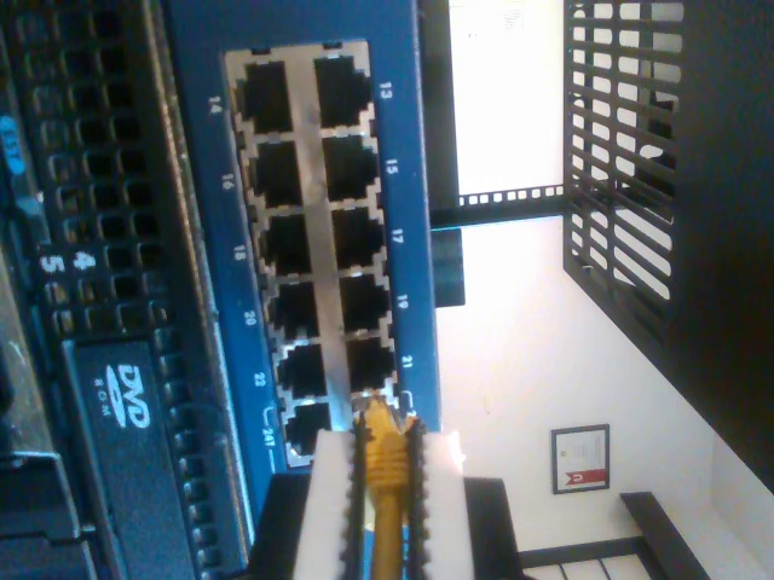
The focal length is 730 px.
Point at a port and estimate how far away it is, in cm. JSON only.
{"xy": [351, 162], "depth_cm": 14.3}
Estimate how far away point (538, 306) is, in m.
3.093
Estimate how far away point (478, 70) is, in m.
2.586
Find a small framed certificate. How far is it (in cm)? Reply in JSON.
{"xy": [578, 447], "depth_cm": 379.0}
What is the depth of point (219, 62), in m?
0.133
